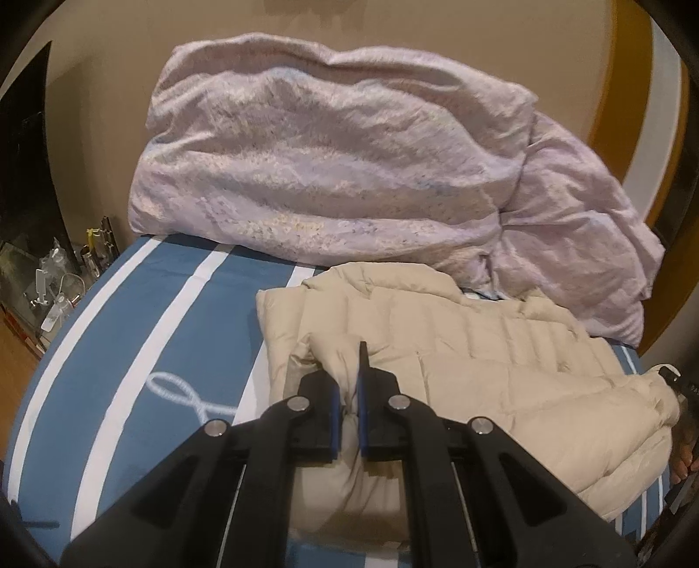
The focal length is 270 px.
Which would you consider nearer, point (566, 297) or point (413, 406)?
point (413, 406)

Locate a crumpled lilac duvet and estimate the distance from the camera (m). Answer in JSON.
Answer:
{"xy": [332, 175], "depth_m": 0.330}

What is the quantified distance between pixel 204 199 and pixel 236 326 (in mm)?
194

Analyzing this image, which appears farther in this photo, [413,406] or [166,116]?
[166,116]

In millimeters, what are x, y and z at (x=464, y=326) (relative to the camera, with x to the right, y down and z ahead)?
(124, 43, 265)

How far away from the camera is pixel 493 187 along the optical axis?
1.093 ft

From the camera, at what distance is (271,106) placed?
0.957 ft

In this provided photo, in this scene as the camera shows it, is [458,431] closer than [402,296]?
Yes

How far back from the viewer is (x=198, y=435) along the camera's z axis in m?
0.055

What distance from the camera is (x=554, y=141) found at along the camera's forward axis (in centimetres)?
29.9

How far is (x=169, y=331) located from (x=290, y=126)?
0.976ft

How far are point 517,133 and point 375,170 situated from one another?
24.5 centimetres

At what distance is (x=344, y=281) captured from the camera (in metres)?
0.311

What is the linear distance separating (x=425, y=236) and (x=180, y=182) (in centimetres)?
36.4

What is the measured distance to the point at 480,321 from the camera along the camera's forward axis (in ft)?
0.876

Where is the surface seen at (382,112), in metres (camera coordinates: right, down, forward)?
(0.044, -0.219, 0.288)

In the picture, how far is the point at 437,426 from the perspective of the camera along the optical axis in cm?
6.3

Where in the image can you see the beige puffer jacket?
[503,372]

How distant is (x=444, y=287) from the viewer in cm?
33.2
